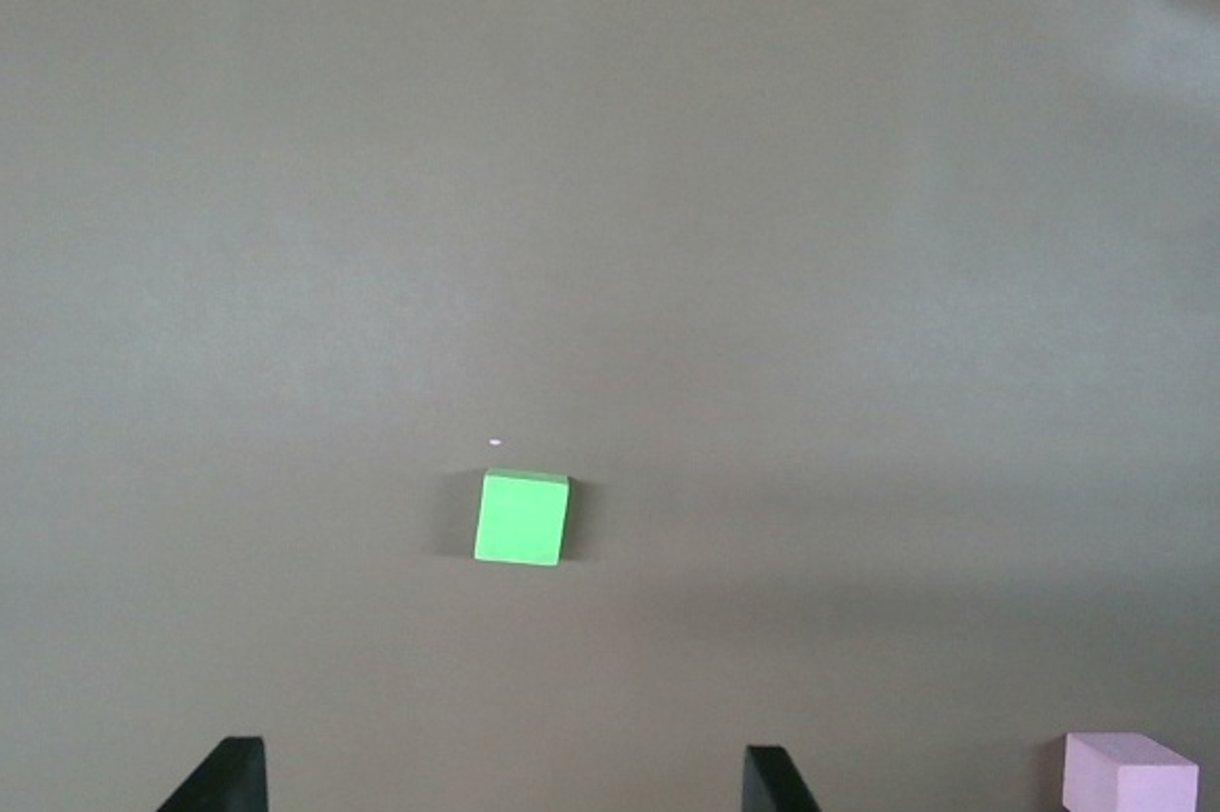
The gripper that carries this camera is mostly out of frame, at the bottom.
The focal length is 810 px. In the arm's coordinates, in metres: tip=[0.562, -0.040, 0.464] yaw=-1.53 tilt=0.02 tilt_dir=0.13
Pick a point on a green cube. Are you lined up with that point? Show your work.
Green cube: at (520, 515)
Where the gripper would land: (544, 529)
Gap right in the picture ≈ -0.018 m
Gap up in the picture ≈ 0.010 m
Picture right, in the arm's axes = (cos(yaw), sin(yaw)) = (cos(-1.53), sin(-1.53)) = (0.041, -0.999)
Picture up, in the arm's axes = (-sin(yaw), cos(yaw)) = (0.999, 0.041)
Move = gap right × picture right + gap up × picture up = -0.018 × (0.041, -0.999) + 0.010 × (0.999, 0.041) = (0.009, 0.018) m
Target = tip + move = (0.562, -0.040) + (0.009, 0.018) = (0.571, -0.022) m
Distance to move = √(0.009² + 0.018²) = 0.02012 m
Lined up (within 0.02 m)? 0.02012 ≥ 0.02, so no
